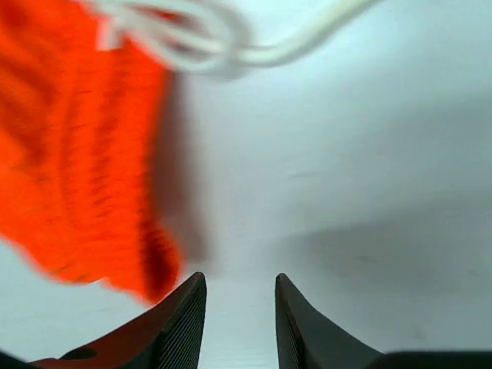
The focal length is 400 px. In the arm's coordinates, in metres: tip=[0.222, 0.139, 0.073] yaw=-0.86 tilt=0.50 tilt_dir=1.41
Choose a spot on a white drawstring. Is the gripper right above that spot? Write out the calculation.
White drawstring: pixel (128, 11)
Spot straight below the gripper: (284, 215)
Error right in the image ~ -0.067 m
Error up in the image ~ 0.089 m
Image right, in the arm's axes = (cos(yaw), sin(yaw)) = (cos(-0.86), sin(-0.86)) = (0.652, -0.758)
Image up, in the arm's axes = (-sin(yaw), cos(yaw)) = (0.758, 0.652)
Move = error right * image right + error up * image up = -0.067 * (0.652, -0.758) + 0.089 * (0.758, 0.652) = (0.024, 0.109) m
New position = tip + move = (0.222, 0.139) + (0.024, 0.109) = (0.246, 0.248) m
Length of the move = sqrt(0.024**2 + 0.109**2) = 0.112 m
Lined up (within 0.02 m)? 0.112 >= 0.02, so no
